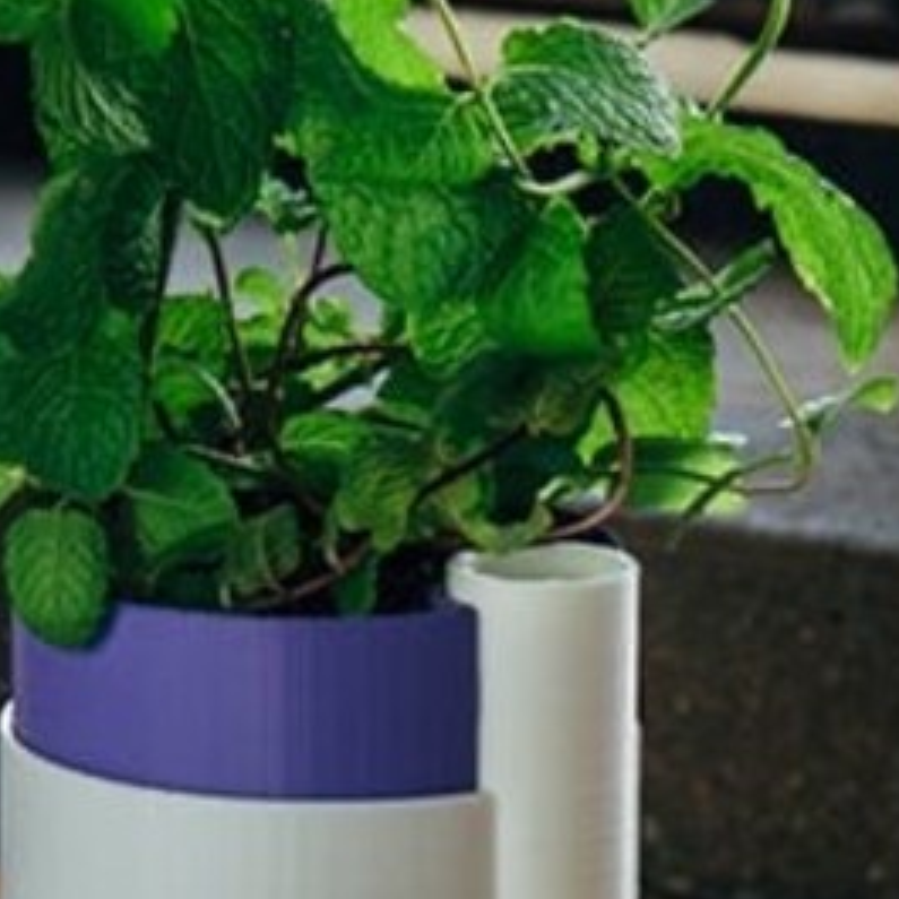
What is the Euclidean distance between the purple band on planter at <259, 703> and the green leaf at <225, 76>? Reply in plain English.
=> It comes to 9.8 cm.
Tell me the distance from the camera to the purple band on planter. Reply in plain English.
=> Roughly 115.0 cm.
